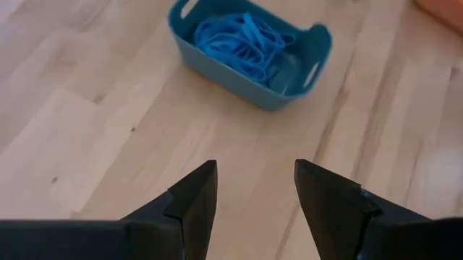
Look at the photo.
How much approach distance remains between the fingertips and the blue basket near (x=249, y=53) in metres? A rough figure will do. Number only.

0.18

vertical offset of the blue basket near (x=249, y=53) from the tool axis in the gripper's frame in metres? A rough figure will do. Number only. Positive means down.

-0.05

